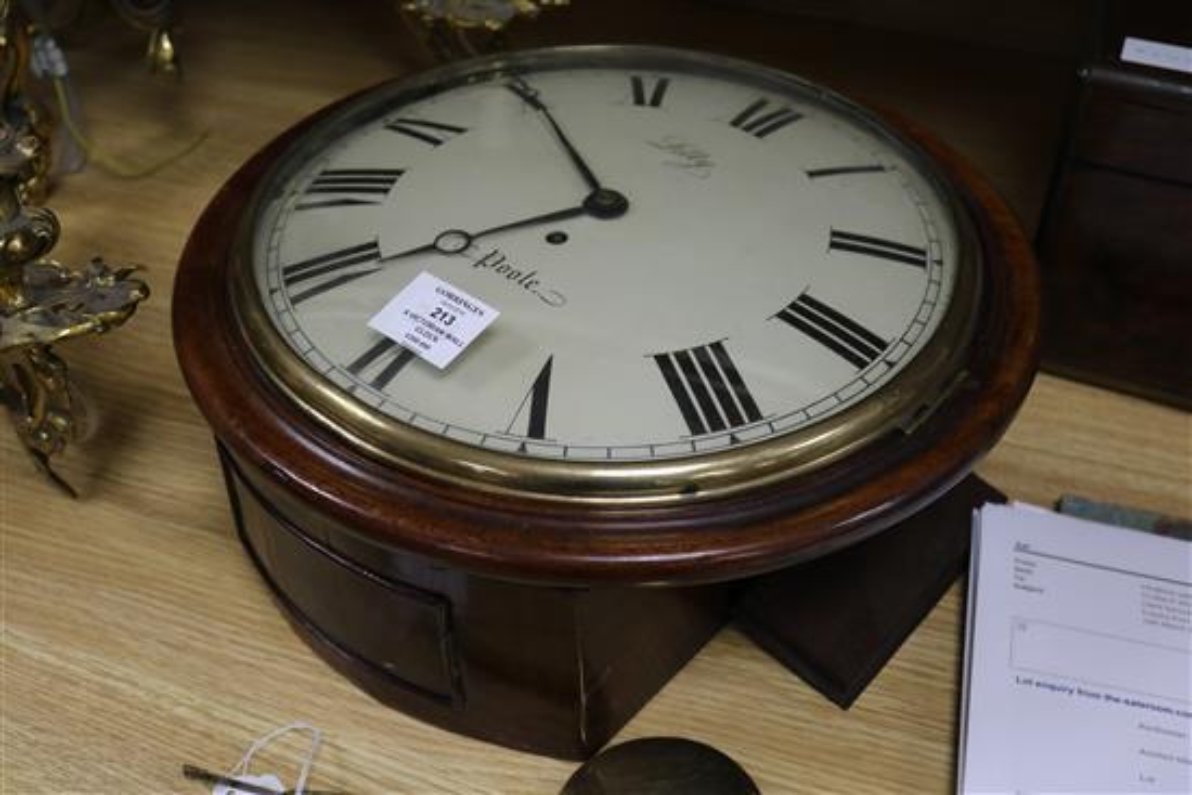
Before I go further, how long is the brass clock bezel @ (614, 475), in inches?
roughly 11.4 in
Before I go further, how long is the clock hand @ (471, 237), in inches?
roughly 4.1 in
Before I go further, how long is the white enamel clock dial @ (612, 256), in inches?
roughly 12.5 in
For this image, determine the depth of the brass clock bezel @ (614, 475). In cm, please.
roughly 78.1 cm
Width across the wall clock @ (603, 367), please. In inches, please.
roughly 13.9 in
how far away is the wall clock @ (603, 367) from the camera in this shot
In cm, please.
roughly 82.8 cm
